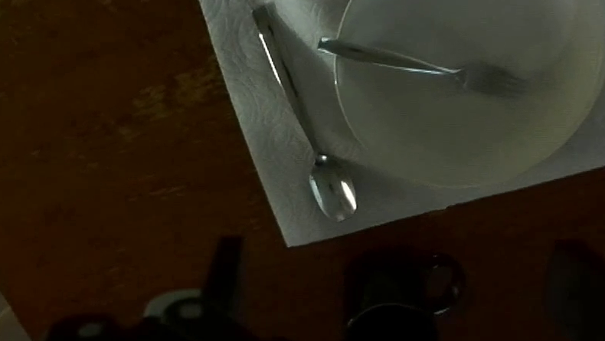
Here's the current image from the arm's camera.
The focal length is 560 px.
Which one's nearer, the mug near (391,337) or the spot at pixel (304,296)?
Of the mug near (391,337) and the spot at pixel (304,296), the camera is closer to the mug near (391,337).
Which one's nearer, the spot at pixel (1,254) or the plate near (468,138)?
Of the spot at pixel (1,254) and the plate near (468,138), the camera is closer to the plate near (468,138).
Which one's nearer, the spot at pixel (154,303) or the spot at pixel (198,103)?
Of the spot at pixel (154,303) and the spot at pixel (198,103), the camera is closer to the spot at pixel (198,103).
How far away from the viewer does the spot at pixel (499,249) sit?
Relative to the camera, the spot at pixel (499,249) sits at a depth of 558 millimetres.
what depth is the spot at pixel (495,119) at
In camera coordinates, the spot at pixel (495,119) has a depth of 503 millimetres.
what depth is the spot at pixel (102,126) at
From the viewpoint of this photo, the spot at pixel (102,126) is 537 millimetres away.
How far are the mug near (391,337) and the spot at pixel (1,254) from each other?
The segment joining the mug near (391,337) and the spot at pixel (1,254) has a length of 422 millimetres.
